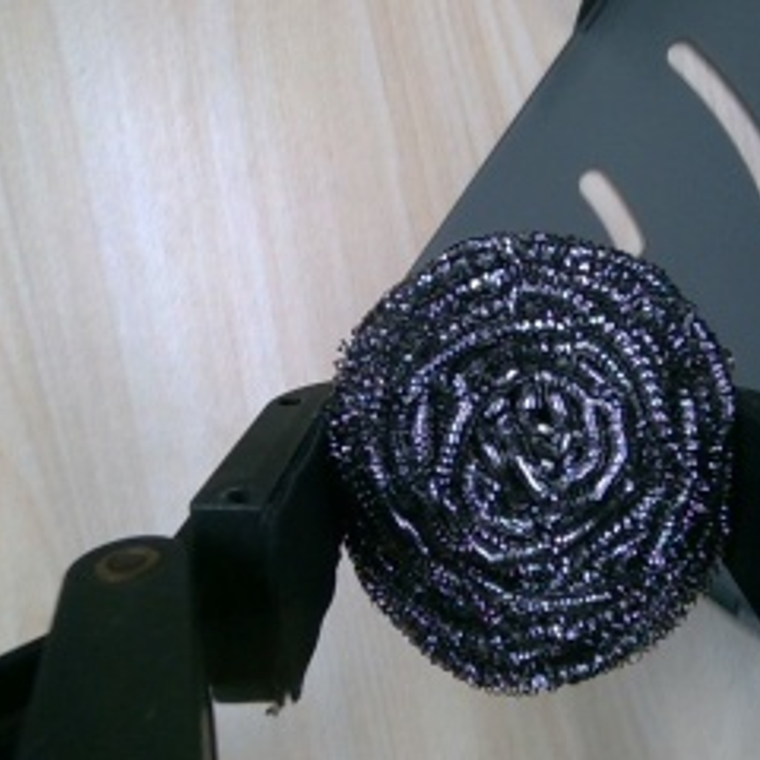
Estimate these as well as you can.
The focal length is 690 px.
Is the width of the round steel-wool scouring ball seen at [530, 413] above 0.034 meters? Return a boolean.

True

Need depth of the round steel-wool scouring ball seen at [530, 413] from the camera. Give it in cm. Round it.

Approx. 8 centimeters

